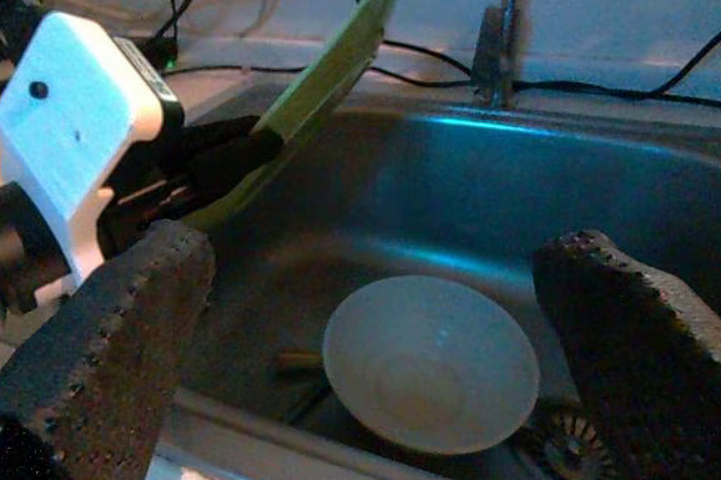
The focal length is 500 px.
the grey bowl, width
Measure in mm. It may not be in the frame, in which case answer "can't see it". 167 mm.
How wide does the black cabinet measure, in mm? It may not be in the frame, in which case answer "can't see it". can't see it
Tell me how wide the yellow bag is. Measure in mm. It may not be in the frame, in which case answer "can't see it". can't see it
